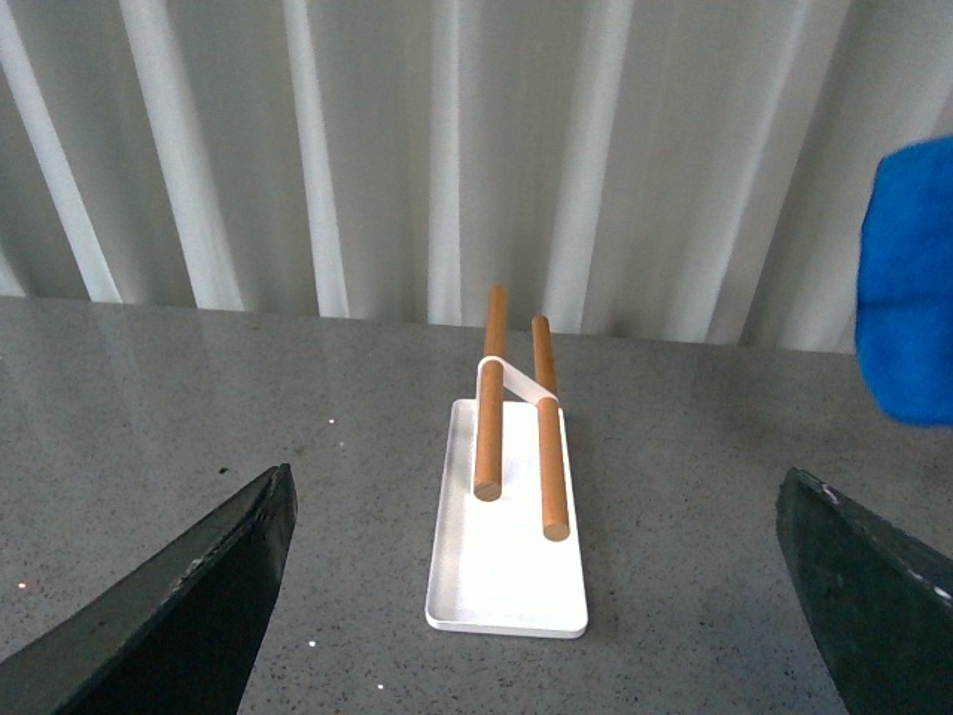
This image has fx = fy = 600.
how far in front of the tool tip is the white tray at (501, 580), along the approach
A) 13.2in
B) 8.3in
B

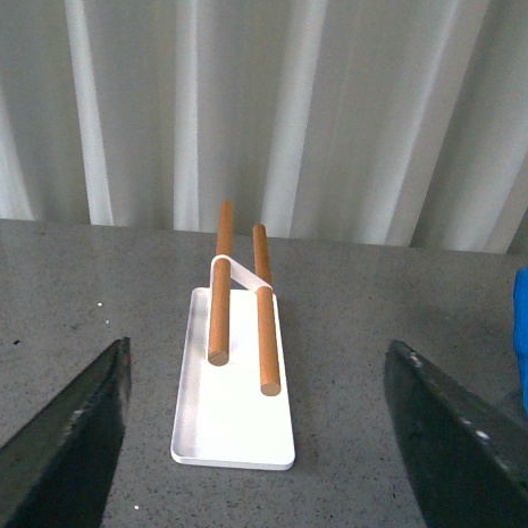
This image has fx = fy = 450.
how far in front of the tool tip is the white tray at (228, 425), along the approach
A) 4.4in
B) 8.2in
B

